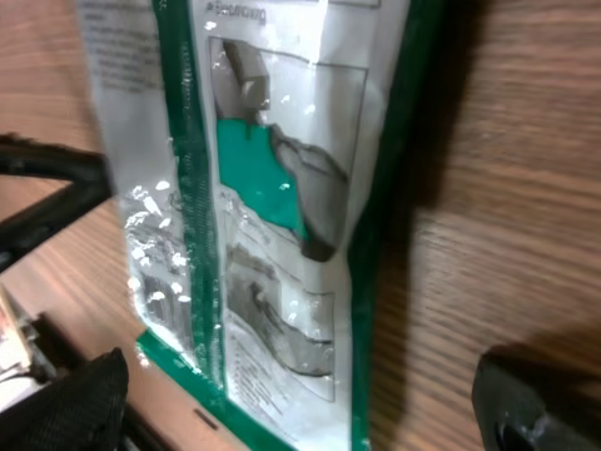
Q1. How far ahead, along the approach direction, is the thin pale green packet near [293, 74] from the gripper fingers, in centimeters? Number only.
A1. 0.8

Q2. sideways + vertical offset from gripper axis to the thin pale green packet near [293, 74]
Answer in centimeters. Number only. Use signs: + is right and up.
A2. (-0.1, 6.5)

